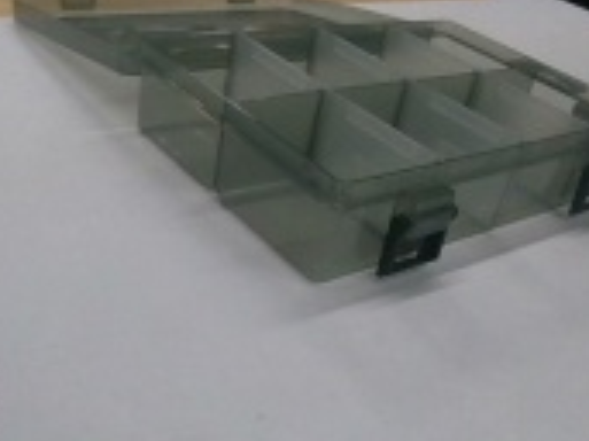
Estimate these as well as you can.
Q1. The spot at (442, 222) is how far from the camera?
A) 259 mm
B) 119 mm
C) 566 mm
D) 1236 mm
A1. A) 259 mm

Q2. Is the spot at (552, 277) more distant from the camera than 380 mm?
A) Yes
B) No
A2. B) No

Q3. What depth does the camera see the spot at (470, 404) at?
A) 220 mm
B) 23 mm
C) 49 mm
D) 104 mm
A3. A) 220 mm

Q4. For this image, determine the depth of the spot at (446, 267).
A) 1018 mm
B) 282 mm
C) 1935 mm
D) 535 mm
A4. B) 282 mm

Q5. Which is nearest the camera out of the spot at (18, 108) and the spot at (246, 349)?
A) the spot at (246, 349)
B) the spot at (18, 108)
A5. A) the spot at (246, 349)

